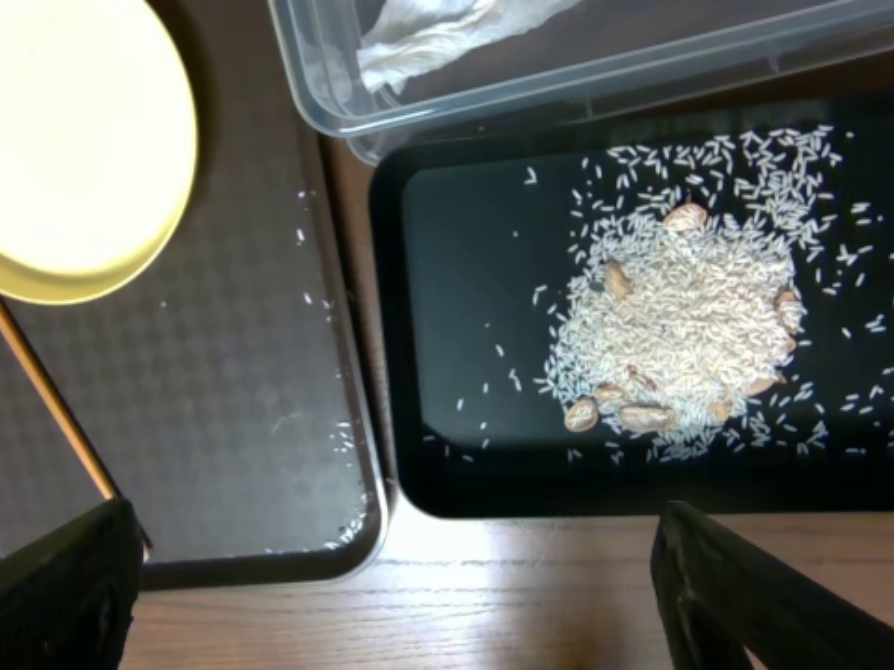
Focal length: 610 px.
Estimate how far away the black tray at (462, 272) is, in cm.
30.8
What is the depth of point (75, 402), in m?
0.37
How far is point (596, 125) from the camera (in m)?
0.29
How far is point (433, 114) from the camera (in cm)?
21.5
